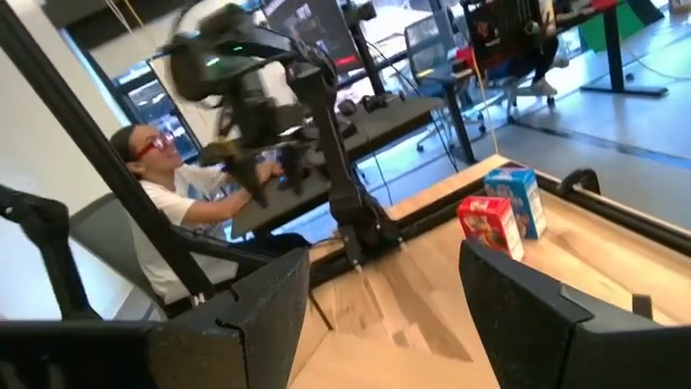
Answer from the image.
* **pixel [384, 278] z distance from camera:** 0.69 m
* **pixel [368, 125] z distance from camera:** 1.23 m
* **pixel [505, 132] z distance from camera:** 3.31 m
